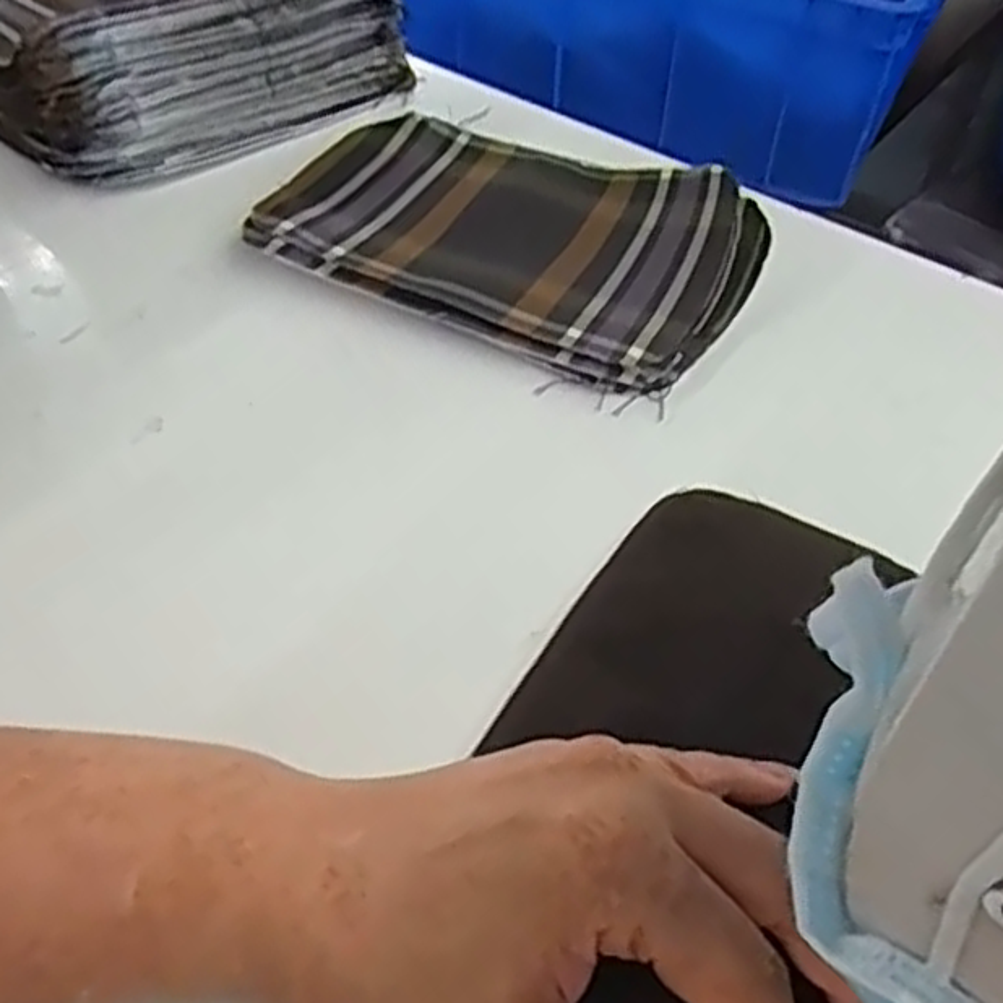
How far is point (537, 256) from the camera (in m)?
0.455
